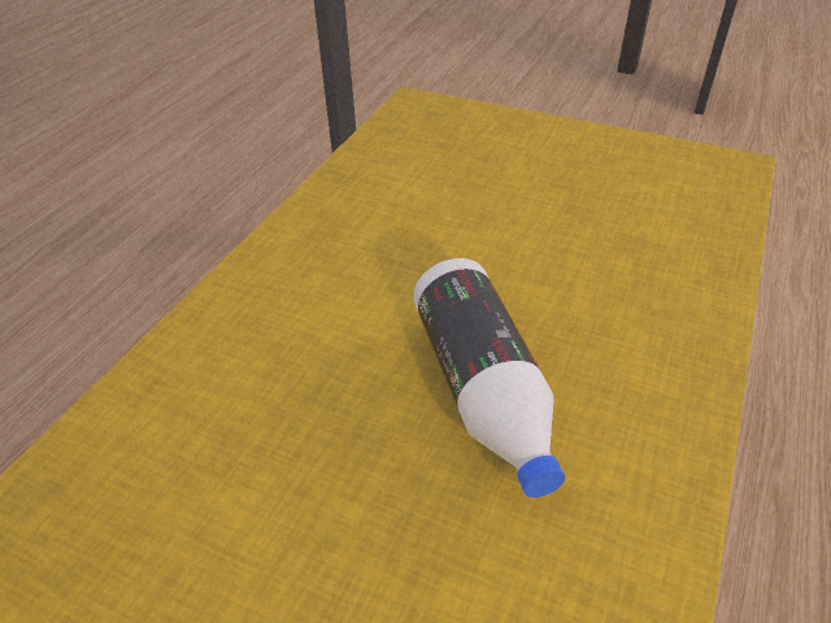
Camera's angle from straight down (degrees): 46 deg
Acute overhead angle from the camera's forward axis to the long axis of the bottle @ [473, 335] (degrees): 15 deg
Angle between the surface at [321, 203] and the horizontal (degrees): 0 deg
